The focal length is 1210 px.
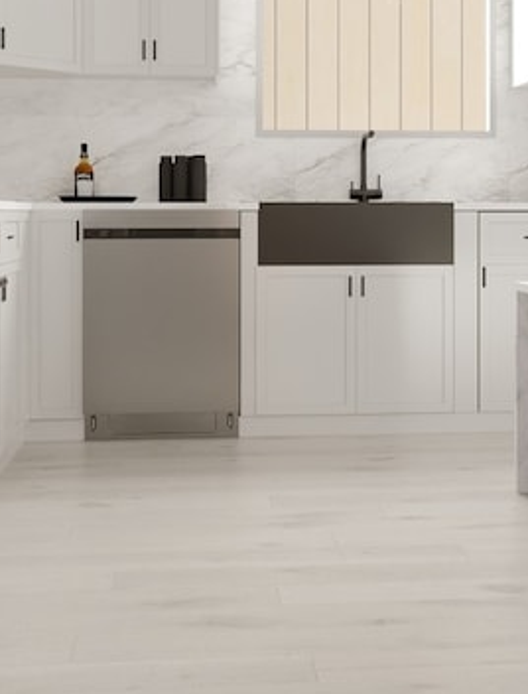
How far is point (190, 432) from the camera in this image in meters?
5.17

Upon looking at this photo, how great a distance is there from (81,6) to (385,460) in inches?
91.5

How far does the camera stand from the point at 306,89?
5649 millimetres

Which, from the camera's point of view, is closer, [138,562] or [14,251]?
[138,562]

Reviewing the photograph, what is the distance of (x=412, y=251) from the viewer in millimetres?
5075

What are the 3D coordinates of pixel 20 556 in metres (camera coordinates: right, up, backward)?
(-0.65, -0.56, -3.35)

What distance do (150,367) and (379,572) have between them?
2.13 m

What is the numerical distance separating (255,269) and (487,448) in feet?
3.95

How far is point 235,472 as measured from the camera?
14.6ft

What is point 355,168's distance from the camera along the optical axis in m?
5.62

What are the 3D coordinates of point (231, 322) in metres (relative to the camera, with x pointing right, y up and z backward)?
(-0.13, 0.10, -5.05)

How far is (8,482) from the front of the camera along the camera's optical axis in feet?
14.2

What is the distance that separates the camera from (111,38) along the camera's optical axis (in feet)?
17.0

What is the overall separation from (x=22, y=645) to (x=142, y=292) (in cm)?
253

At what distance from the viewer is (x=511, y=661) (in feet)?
8.12

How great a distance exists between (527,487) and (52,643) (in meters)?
1.89

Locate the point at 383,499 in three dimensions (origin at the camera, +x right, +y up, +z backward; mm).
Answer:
(390, -495, -3953)

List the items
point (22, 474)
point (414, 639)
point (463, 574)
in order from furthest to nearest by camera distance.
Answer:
point (22, 474) → point (463, 574) → point (414, 639)

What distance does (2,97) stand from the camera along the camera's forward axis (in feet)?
17.9

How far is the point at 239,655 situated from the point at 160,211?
275 cm

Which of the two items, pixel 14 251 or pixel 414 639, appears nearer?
pixel 414 639

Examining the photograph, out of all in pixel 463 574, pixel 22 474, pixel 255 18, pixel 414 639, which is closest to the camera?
pixel 414 639
